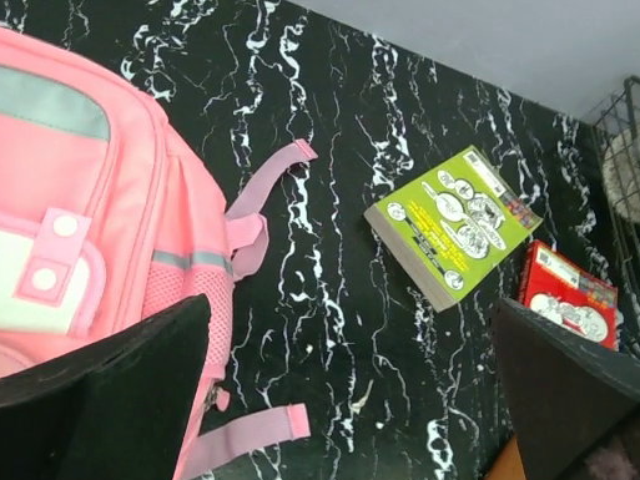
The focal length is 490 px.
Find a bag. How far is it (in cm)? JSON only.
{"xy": [91, 222], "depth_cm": 30.0}
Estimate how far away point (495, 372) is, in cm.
50.8
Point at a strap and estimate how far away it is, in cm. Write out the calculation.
Location: (273, 425)
Endpoints: (233, 420), (245, 453)
Apparent size = √((245 − 233)² + (453 − 420)²) = 35 px
True size ≈ 2.5 cm
Distance = focal length × true size ÷ apparent size = 490 × 2.5 ÷ 35 = 35.0 cm
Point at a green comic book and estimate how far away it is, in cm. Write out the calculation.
Location: (454, 222)
Endpoints: (420, 177), (491, 269)
Apparent size = √((491 − 420)² + (269 − 177)²) = 116 px
True size ≈ 12.8 cm
Distance = focal length × true size ÷ apparent size = 490 × 12.8 ÷ 116 = 54.1 cm
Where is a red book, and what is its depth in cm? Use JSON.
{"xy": [559, 291], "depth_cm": 58.2}
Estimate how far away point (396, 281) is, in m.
0.500
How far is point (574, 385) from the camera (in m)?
0.094
